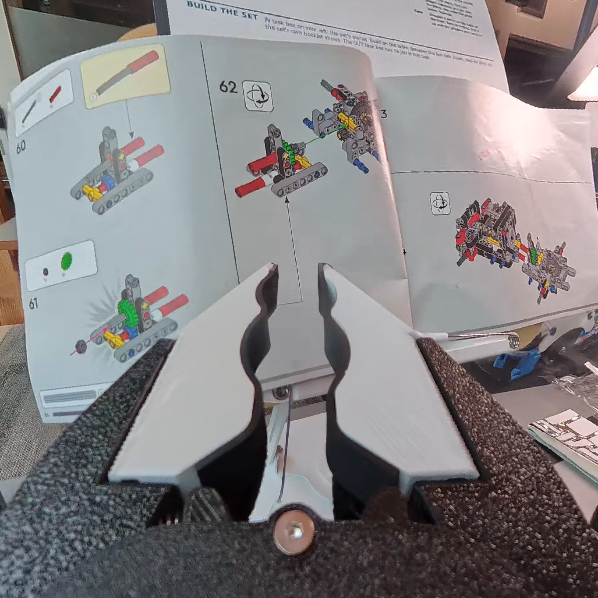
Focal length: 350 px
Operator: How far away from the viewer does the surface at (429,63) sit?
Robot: 11.2 inches
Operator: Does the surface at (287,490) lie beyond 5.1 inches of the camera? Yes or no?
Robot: yes
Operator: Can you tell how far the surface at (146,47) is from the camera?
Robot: 7.3 inches
